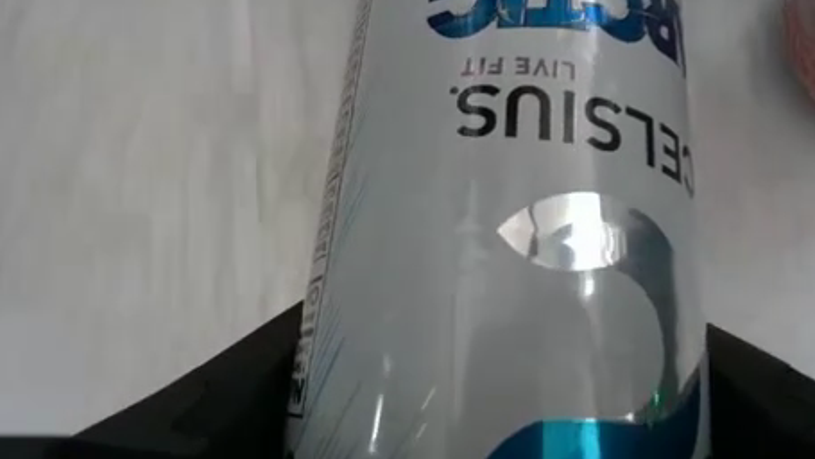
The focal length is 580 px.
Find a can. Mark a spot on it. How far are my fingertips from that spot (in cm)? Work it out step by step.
Where the fingertips would meet: pixel (458, 322), depth ≈ 11.0 cm
Can: pixel (497, 406), depth ≈ 5.8 cm
Forward = object depth − fingertip depth = 5.8 − 11.0 = -5.2 cm
Right of the fingertips ≈ -0.1 cm
Down from the fingertips ≈ -0.1 cm
Total distance = √(forward² + right² + down²) = √((-5.2)² + (-0.1)² + (-0.1)²) = 5.2 cm
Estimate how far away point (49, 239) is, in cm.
13.7
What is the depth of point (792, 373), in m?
0.07
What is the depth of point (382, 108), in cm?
7.5
